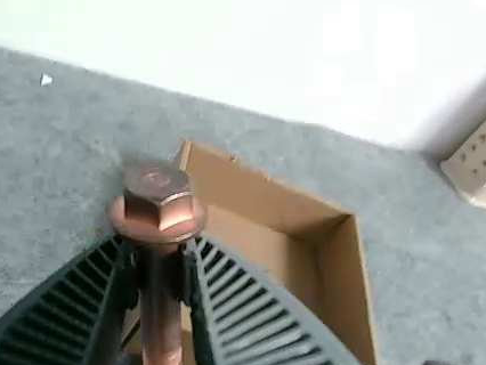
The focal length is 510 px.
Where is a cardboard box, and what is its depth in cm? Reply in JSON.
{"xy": [286, 230], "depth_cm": 43.5}
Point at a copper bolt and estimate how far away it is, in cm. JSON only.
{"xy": [158, 213], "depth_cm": 11.4}
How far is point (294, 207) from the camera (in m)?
0.417
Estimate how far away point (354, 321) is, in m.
0.351
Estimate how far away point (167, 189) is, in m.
0.117
